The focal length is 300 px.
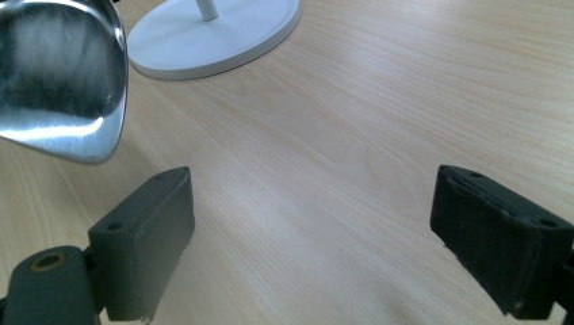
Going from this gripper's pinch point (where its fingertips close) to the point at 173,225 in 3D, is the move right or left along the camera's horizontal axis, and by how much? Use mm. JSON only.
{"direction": "left", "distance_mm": 41}

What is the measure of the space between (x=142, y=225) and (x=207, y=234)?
0.388 feet

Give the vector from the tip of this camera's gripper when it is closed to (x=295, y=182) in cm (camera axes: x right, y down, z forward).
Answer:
(-0.3, 0.7, 8.1)

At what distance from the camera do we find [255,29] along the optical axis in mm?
309

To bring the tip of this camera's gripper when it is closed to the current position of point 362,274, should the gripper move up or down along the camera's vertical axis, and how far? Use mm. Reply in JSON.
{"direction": "down", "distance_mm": 51}

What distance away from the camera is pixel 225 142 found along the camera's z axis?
0.746ft

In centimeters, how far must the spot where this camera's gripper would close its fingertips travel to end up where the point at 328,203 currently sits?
7.1

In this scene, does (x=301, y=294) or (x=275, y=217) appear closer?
(x=301, y=294)

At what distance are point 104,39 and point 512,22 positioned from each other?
0.314 metres

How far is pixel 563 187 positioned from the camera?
0.526 feet

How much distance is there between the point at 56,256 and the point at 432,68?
262mm

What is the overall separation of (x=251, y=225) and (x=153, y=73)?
210mm

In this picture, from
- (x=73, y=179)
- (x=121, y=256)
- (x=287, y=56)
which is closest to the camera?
(x=121, y=256)

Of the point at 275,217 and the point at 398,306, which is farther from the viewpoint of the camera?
the point at 275,217

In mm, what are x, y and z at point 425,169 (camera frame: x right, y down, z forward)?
(86, 5, 182)

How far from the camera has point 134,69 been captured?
1.062 feet

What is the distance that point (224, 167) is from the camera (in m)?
0.212

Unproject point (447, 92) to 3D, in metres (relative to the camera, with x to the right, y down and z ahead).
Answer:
(0.120, -0.052, 0.218)

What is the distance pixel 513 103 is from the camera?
0.202 meters

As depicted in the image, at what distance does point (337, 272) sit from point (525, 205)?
0.328ft

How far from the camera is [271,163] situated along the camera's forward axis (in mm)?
206

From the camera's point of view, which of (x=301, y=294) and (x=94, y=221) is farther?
(x=94, y=221)

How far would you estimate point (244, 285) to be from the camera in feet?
0.517

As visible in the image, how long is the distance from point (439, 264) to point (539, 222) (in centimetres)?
9.3

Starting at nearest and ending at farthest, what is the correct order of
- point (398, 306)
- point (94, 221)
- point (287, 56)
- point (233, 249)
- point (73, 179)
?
point (398, 306), point (233, 249), point (94, 221), point (73, 179), point (287, 56)

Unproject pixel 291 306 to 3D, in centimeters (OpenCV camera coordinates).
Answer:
(0.3, 7.2, 14.7)

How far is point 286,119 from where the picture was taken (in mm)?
231
